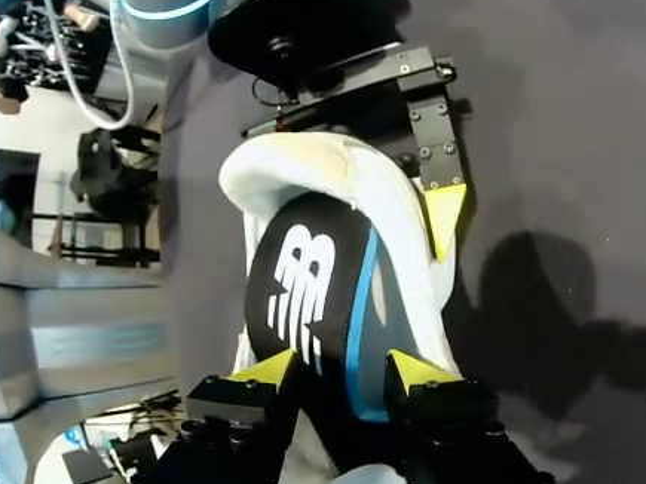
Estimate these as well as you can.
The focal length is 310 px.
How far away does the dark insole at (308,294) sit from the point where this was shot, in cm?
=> Estimated at 11.5 cm.
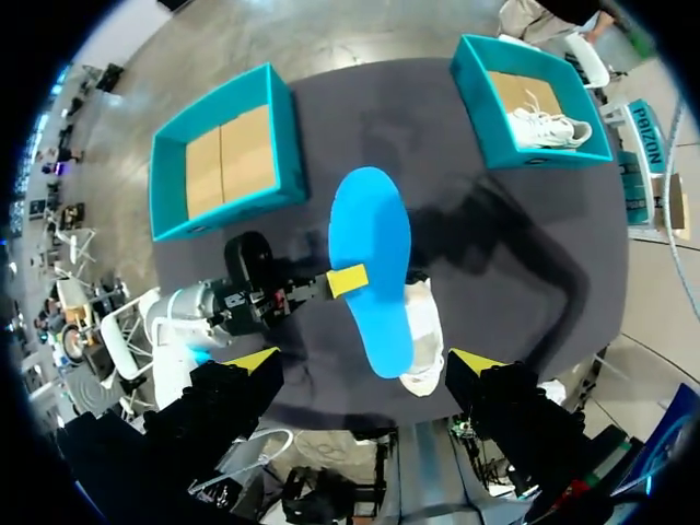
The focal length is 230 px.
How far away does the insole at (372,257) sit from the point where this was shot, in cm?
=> Estimated at 24.3 cm.
